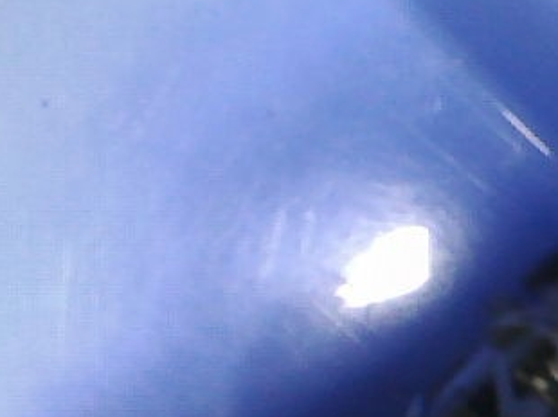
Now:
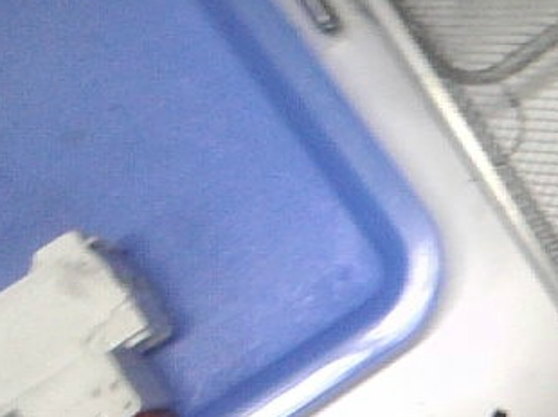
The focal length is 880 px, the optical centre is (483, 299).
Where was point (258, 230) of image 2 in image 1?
out of view
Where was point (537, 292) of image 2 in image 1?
out of view
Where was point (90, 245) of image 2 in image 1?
out of view
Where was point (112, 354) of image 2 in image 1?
out of view
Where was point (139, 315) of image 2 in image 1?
out of view
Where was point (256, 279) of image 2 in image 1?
out of view
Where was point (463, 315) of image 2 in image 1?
out of view
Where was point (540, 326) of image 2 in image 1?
out of view
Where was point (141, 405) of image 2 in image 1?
out of view
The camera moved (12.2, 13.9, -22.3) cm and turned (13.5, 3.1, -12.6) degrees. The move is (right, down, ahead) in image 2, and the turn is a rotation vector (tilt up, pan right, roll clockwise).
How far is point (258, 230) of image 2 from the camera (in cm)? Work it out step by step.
In image 1: out of view, so can't triangulate
Depth: about 33.5 cm
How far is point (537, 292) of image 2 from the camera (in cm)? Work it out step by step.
In image 1: out of view, so can't triangulate
Depth: about 33.9 cm
